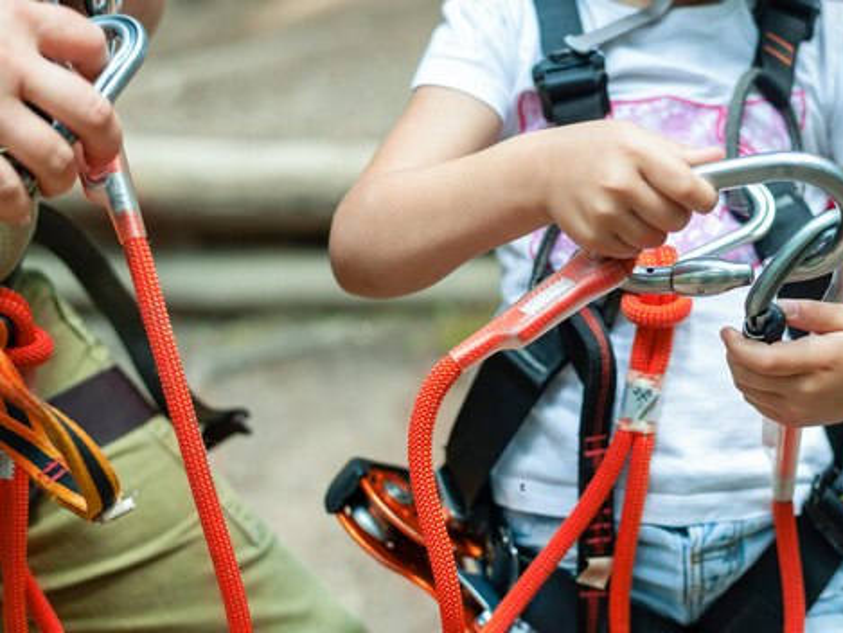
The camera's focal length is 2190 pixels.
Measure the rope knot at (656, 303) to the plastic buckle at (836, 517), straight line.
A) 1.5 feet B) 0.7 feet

B

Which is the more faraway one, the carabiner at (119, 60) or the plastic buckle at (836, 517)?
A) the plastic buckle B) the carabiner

A

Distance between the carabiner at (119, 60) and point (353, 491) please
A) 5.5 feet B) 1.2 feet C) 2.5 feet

B

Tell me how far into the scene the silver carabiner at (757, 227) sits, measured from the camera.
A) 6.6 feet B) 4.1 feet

B

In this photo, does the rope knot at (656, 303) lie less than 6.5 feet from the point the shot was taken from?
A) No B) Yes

B

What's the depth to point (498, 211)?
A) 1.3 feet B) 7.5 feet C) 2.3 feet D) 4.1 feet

D

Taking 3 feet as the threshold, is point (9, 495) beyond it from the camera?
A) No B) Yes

B

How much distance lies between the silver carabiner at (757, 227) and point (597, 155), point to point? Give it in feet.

0.4 feet.

